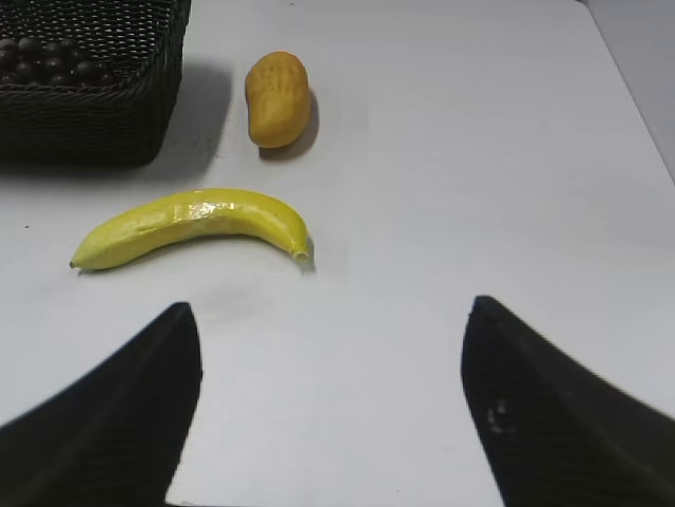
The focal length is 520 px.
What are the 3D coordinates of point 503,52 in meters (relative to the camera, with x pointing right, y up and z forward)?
(0.180, 0.200, 0.572)

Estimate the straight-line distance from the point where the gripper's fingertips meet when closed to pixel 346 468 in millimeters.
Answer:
226

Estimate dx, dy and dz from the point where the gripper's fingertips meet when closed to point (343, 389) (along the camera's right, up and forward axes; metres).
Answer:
(0.003, -0.077, 0.223)

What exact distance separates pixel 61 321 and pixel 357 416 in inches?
9.12

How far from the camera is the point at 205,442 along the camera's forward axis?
332mm

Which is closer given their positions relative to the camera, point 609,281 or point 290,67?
point 609,281

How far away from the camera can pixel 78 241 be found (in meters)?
0.43

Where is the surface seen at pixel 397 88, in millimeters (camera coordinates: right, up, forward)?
(60, 152, 540)

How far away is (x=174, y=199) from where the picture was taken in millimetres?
406

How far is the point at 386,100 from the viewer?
527mm

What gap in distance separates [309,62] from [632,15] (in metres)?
0.34

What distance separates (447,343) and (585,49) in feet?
1.31

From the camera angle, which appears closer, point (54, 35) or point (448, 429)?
point (448, 429)

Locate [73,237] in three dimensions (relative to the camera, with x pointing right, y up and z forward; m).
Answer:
(-0.224, -0.002, 0.439)

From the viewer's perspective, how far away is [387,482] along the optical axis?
1.013 feet

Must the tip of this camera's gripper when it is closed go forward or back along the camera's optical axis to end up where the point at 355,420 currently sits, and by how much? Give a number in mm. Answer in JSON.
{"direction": "forward", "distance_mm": 210}

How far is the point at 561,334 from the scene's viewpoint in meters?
0.36

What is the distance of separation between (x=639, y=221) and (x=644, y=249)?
0.03 metres

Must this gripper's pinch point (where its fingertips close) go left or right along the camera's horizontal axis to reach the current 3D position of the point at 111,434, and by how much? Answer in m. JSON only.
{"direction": "left", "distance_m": 0.031}

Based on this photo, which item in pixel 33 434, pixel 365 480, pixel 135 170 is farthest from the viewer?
pixel 135 170

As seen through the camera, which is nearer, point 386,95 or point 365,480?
point 365,480

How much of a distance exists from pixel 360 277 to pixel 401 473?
0.14 m

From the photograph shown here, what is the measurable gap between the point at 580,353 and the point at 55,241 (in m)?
0.41

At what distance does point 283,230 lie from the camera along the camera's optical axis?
386mm

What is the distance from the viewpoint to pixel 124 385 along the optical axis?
8.3 centimetres

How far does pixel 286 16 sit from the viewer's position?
25.17 inches

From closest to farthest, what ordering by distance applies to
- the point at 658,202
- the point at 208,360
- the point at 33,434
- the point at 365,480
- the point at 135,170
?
the point at 33,434 → the point at 365,480 → the point at 208,360 → the point at 658,202 → the point at 135,170
